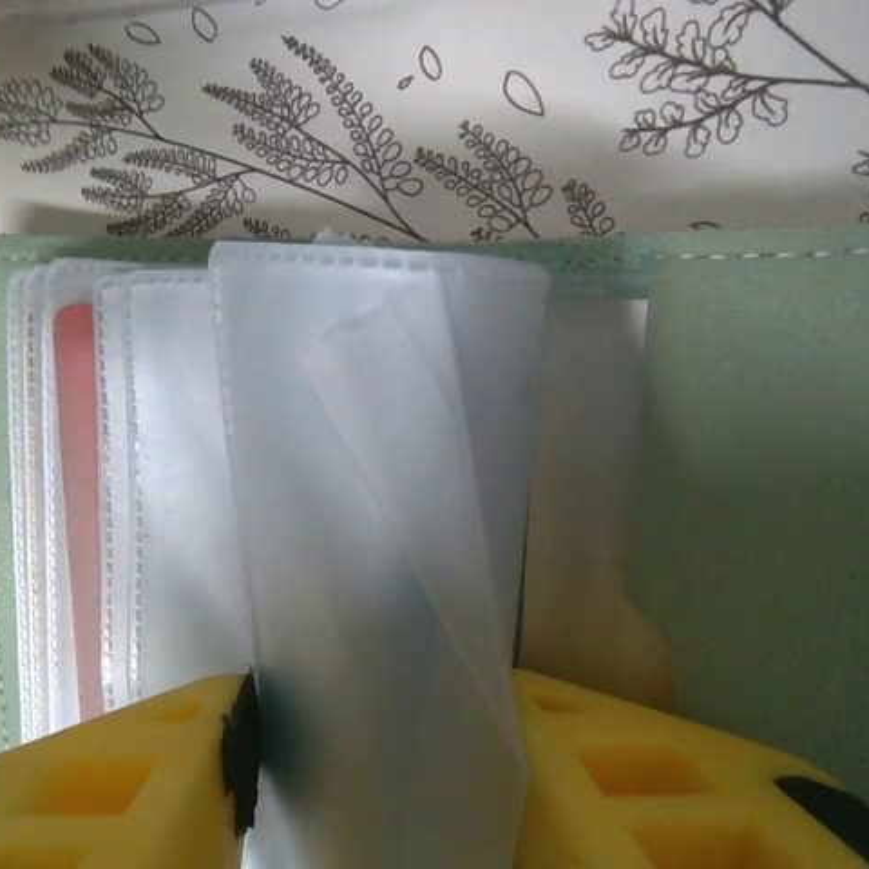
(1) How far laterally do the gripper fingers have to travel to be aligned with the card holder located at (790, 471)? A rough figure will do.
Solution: 2 inches to the right.
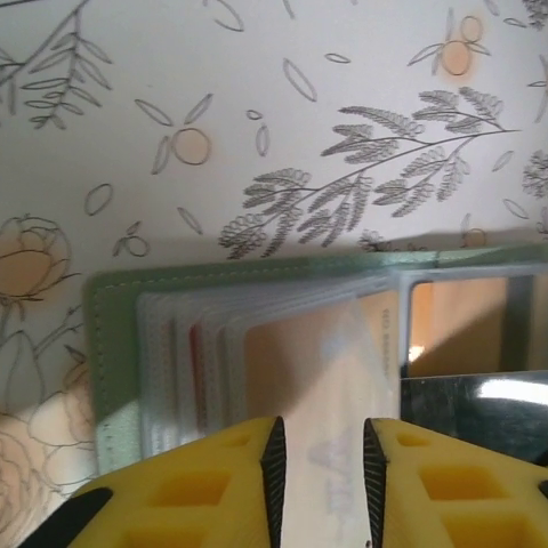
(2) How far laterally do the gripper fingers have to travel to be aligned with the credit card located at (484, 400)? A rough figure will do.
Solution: 2 inches to the right.
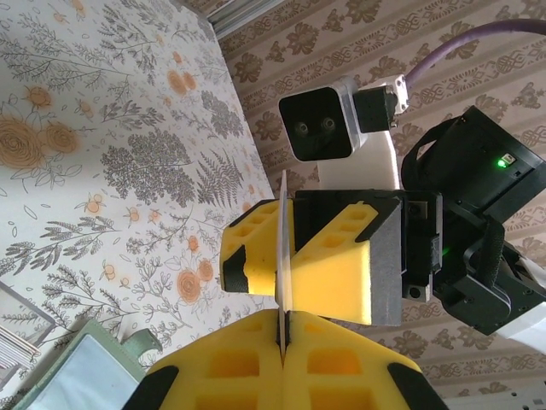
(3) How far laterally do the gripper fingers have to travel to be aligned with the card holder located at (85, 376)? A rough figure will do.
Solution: 6 inches to the left.
